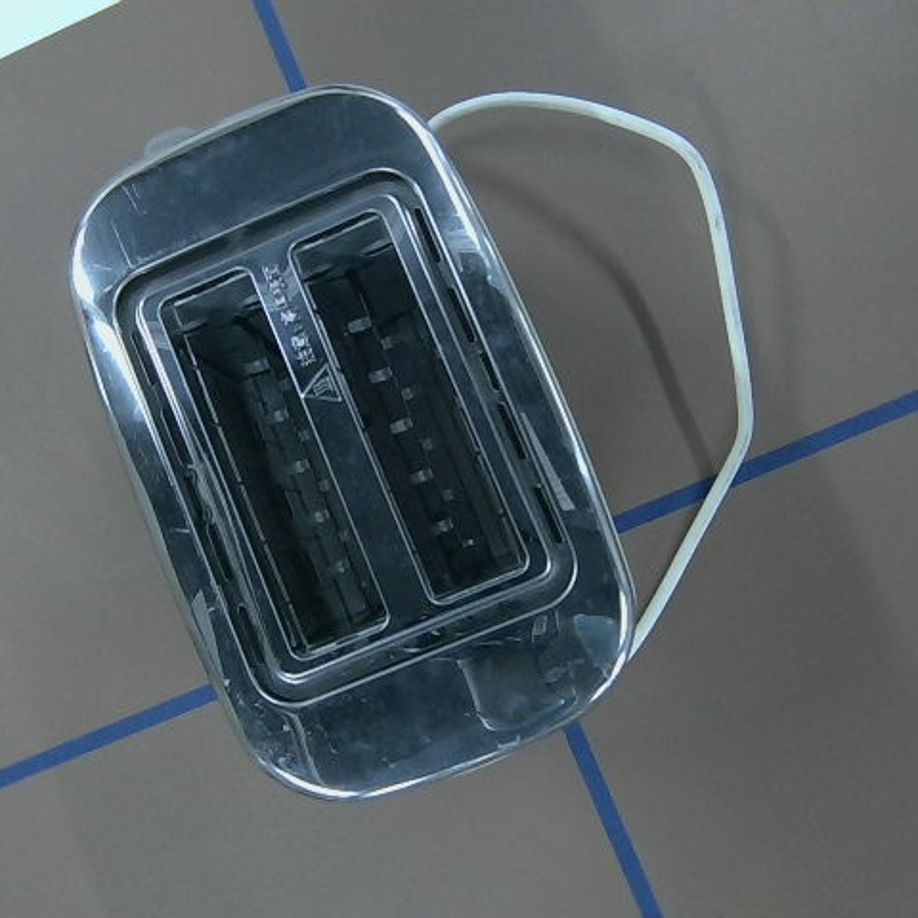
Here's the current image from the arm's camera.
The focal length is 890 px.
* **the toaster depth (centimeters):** 31.3
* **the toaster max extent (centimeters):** 24.9
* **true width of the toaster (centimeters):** 15.4
